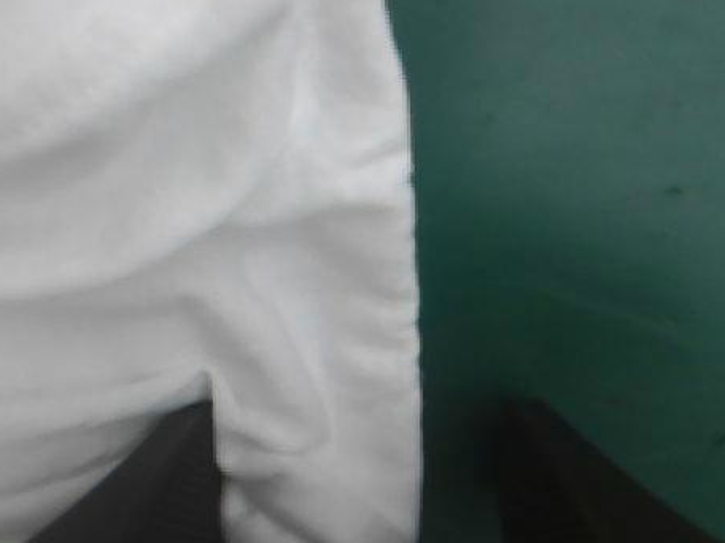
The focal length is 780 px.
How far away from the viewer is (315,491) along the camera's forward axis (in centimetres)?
11.7

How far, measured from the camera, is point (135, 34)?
8.4 cm

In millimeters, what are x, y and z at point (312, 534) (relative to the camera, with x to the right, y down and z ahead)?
(-8, 39, 119)

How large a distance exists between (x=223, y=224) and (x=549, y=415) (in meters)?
0.052

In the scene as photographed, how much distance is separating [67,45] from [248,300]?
4.1cm

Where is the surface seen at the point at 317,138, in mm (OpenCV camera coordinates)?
(-6, -17, 100)

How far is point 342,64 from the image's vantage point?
0.098 meters

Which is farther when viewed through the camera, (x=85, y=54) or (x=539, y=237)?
(x=539, y=237)

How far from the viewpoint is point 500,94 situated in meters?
0.113

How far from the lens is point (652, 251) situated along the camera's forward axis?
4.69 inches

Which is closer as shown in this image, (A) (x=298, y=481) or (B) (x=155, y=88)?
(B) (x=155, y=88)

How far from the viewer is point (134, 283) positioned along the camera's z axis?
0.341 ft

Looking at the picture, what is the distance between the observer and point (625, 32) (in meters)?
0.111

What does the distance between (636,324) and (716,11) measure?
4.6 cm

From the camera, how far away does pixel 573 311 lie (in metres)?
0.122

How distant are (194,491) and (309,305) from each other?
0.096 feet

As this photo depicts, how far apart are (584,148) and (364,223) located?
0.114 feet

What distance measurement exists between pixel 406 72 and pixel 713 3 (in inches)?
1.69

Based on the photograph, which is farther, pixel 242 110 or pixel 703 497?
pixel 703 497

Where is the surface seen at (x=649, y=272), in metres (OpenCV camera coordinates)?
(0.043, 0.000, 0.120)

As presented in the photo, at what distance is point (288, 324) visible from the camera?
11.2cm
